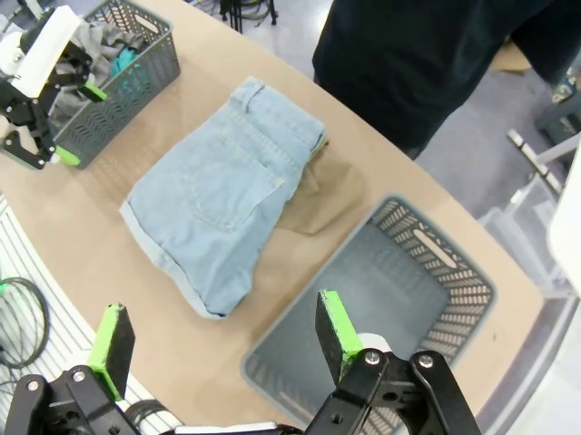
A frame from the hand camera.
Seen from the camera, the surface at (411, 91) lies at a depth of 19.0 inches.
In this image, the depth of the surface at (214, 31) is roughly 21.7 inches.
From the viewpoint of this photo, the shorts @ (219, 200) are 17.2 inches away.
From the lens, the surface at (332, 236) is about 19.8 inches away.
The distance from the camera to the surface at (448, 121) minus the distance to the surface at (360, 157) comes out to 36.2 inches.
Of the pair the surface at (510, 120) and the surface at (298, 118), the one farther out is the surface at (510, 120).
